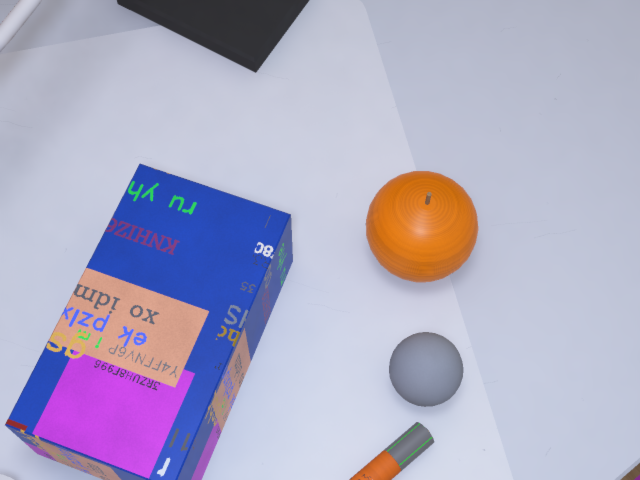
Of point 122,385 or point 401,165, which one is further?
point 401,165

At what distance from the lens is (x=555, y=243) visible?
22.81 inches

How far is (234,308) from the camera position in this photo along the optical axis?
492 millimetres

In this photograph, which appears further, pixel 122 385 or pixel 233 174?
pixel 233 174

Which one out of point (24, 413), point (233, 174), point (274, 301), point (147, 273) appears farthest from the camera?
point (233, 174)

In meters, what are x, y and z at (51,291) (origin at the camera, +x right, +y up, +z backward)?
(-0.155, -0.030, -0.563)

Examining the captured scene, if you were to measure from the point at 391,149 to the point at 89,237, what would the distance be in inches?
7.52

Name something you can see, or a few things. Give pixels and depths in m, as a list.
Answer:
- battery (397, 455): 0.510 m

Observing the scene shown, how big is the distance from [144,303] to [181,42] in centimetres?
21.7

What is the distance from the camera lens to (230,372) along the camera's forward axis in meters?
0.496

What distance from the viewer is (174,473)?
17.97 inches

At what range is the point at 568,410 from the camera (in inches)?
21.11

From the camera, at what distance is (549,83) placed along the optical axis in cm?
62.8

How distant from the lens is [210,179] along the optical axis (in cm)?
59.5

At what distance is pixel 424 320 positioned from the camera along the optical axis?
1.827 feet

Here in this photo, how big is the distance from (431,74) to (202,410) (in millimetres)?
280

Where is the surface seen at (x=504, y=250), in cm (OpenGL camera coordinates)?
(10.9, -0.6, -57.7)

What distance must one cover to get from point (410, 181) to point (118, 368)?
18.5 cm
